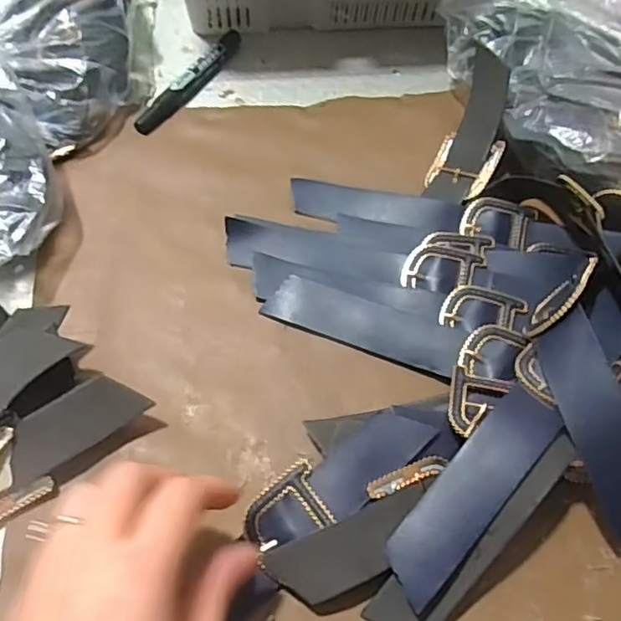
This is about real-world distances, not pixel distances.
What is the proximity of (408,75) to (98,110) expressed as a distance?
9.97 inches

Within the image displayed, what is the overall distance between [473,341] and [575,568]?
13.1 centimetres

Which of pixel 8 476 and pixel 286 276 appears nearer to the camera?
pixel 8 476

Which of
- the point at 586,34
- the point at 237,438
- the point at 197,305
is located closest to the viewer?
the point at 237,438

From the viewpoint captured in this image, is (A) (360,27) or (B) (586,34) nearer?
(B) (586,34)

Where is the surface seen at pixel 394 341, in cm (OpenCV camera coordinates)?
(5.2, 1.9, 36.3)

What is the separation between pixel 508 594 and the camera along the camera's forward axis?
29.8 centimetres

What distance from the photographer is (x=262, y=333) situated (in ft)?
1.216

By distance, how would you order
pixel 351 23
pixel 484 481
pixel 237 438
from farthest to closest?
pixel 351 23
pixel 237 438
pixel 484 481

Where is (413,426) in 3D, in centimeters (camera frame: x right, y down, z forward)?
(5.6, 6.3, 32.0)

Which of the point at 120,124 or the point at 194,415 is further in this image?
the point at 120,124

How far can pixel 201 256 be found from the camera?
1.295 ft

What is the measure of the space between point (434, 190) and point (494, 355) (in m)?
0.137

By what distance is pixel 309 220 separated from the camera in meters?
0.414

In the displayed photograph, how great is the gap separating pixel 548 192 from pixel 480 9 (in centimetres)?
15.0

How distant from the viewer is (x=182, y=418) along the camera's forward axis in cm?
33.9

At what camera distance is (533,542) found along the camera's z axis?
31.1 centimetres

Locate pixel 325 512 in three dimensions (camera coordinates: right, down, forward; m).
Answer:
(0.007, 0.101, 0.296)

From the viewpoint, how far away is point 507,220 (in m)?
0.410

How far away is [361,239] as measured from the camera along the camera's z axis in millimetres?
405

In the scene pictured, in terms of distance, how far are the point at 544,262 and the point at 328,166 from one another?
0.169m

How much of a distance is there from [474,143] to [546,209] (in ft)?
0.229

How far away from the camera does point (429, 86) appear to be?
1.618ft
